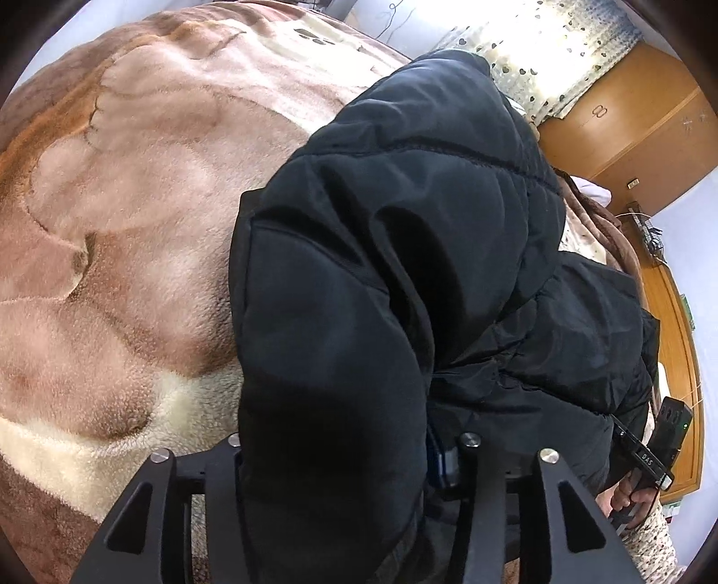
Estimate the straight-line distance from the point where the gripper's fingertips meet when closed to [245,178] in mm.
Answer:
141

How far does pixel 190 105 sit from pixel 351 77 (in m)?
0.270

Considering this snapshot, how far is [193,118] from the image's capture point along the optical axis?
141 millimetres

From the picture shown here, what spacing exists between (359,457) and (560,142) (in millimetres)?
1971

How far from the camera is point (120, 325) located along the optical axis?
94 mm

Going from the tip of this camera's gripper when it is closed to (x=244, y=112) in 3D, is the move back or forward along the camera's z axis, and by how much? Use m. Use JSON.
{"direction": "forward", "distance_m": 0.034}

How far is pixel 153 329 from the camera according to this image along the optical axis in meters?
0.102

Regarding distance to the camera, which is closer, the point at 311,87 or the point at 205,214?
the point at 205,214

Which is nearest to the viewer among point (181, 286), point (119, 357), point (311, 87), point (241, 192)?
point (119, 357)

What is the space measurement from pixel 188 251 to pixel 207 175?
0.056 meters

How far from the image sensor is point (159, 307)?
106mm

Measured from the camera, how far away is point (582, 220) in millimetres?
834

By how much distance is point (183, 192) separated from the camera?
0.126m

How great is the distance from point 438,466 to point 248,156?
0.662 feet

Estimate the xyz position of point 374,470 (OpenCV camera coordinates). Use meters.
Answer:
(0.004, 0.039, 0.061)

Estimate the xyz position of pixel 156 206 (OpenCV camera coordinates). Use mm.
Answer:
(-111, -60, 116)

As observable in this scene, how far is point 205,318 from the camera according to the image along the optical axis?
11.5 centimetres

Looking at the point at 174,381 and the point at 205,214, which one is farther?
the point at 205,214

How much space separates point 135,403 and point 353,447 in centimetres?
9.7

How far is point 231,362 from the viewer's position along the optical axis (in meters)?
0.115

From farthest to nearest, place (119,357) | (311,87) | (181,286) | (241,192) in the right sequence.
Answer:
(311,87)
(241,192)
(181,286)
(119,357)

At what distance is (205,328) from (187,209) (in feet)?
0.228

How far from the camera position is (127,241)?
10.4 cm

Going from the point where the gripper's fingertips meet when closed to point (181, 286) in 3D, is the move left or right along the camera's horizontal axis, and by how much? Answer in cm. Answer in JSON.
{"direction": "left", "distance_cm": 8.3}

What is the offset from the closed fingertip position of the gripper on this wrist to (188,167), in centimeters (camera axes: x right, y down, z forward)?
(-10.4, -12.6, 0.2)

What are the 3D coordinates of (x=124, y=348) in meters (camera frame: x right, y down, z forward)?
(-0.105, 0.015, 0.092)

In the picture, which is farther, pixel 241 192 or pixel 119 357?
pixel 241 192
